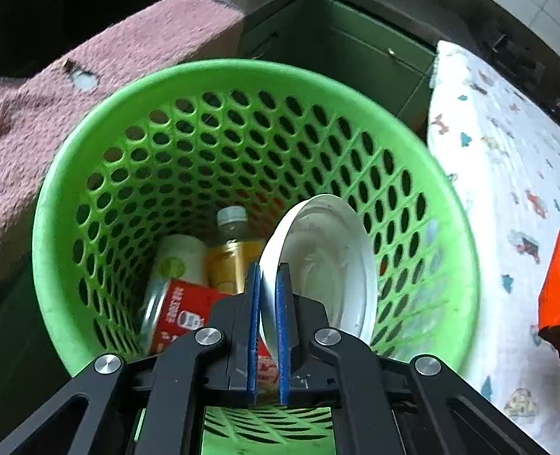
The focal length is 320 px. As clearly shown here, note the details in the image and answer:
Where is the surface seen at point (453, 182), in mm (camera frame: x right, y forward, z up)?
(184, 307, 43)

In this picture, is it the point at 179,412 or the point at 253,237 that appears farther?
the point at 253,237

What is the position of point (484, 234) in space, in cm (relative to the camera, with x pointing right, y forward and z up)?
(17.3, 23.6, -1.1)

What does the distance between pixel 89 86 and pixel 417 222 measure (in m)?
0.280

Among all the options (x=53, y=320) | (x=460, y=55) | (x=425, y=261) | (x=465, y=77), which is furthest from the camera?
(x=460, y=55)

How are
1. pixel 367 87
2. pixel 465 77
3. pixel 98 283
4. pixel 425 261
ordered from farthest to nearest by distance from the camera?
pixel 367 87
pixel 465 77
pixel 425 261
pixel 98 283

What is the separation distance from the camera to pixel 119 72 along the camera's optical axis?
0.221 metres

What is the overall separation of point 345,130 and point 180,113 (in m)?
0.136

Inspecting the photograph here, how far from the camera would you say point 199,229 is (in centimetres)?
34.7

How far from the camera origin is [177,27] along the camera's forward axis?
274 millimetres

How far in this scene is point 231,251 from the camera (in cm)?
29.4

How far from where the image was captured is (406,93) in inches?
27.23

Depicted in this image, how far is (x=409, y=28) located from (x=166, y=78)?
61.2cm

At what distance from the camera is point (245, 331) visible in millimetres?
89

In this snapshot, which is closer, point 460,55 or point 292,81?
point 292,81

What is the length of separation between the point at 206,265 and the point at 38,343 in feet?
0.570

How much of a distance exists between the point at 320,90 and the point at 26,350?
1.062ft

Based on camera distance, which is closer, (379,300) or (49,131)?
(49,131)

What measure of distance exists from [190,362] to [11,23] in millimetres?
611

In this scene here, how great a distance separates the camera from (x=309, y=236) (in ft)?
0.503

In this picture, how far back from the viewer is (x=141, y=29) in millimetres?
256

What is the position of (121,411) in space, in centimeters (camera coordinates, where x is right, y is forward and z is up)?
(-3.7, 6.2, -4.5)

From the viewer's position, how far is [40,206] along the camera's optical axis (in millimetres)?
127
